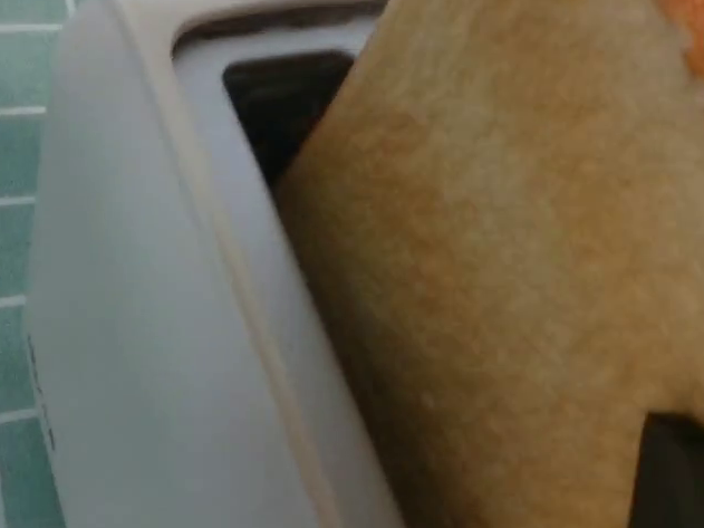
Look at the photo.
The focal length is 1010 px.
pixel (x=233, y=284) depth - 16 cm
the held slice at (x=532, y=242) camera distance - 14 cm
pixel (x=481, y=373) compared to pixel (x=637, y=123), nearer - pixel (x=637, y=123)
